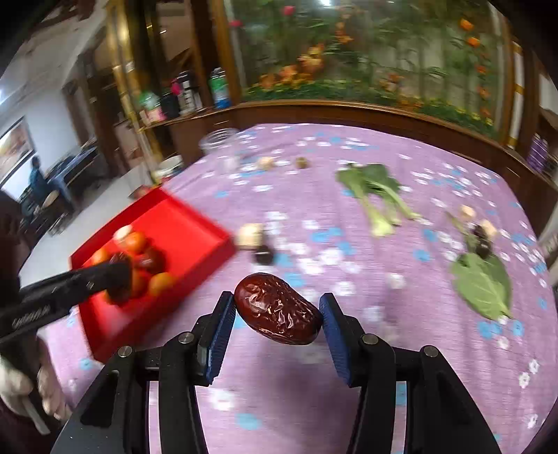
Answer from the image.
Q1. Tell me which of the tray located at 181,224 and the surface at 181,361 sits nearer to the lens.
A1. surface at 181,361

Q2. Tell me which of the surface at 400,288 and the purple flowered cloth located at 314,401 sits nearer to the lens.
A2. purple flowered cloth located at 314,401

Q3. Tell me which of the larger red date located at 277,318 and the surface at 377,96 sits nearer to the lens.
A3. larger red date located at 277,318

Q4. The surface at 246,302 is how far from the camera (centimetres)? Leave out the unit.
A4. 11.0

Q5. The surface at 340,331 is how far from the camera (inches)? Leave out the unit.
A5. 3.2

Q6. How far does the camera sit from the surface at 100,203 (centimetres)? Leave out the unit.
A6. 228.7

